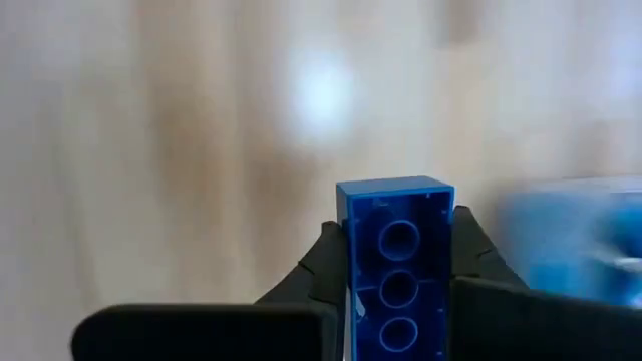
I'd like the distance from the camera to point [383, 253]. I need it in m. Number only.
0.089
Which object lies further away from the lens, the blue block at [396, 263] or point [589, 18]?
point [589, 18]
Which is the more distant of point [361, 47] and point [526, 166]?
point [526, 166]
